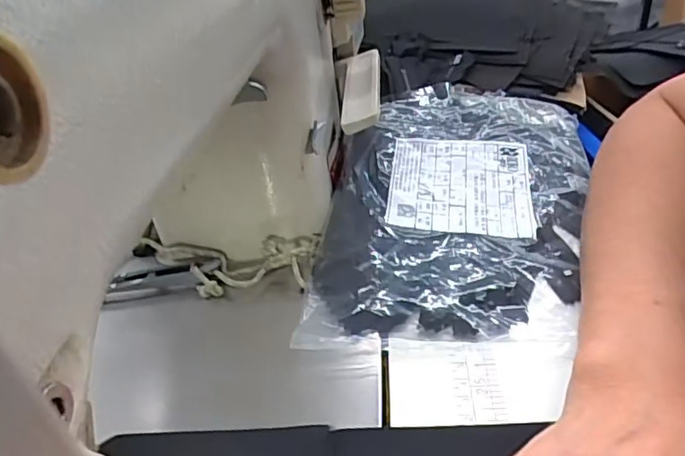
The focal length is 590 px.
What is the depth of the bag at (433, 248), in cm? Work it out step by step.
Edges: (305, 293), (579, 293)
True size ≈ 17.3 cm
Size in the image = 579 - 305 = 274 px
Depth = focal length × true size / size in the image = 590 × 17.3 / 274 = 37.3 cm
